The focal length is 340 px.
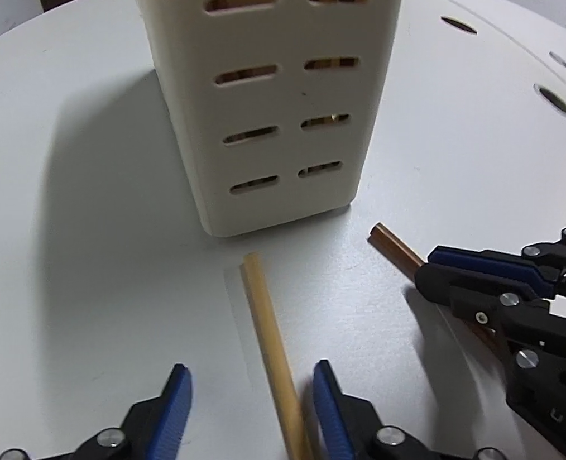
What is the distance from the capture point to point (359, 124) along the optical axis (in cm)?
11.4

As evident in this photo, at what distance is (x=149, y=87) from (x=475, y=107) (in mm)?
245

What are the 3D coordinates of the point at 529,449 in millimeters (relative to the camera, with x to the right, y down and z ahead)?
(108, 84, 94)

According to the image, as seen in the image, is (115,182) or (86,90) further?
(86,90)

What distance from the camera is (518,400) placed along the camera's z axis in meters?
0.073

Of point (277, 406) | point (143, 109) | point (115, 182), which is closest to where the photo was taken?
point (277, 406)

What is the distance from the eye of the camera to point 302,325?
0.124 m

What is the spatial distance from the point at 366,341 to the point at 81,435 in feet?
0.375

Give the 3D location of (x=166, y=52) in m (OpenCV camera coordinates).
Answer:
(-0.028, -0.047, 0.076)

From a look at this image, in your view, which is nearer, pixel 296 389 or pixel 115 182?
pixel 296 389

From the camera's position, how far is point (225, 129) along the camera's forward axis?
99 millimetres

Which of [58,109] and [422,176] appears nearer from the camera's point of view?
[422,176]

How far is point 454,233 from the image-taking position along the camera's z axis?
153 mm

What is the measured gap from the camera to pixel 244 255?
14.0 cm

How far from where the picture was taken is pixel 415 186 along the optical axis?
6.64 inches

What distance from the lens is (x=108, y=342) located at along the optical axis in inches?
4.56

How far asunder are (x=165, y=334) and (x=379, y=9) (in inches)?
5.11

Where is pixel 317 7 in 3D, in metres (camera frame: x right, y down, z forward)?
(0.010, -0.058, 0.075)

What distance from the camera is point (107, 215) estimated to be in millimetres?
152

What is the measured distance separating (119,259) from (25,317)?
5.4cm

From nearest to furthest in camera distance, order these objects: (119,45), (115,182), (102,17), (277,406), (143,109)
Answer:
(277,406)
(115,182)
(143,109)
(119,45)
(102,17)

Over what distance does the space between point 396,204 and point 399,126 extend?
2.64 inches
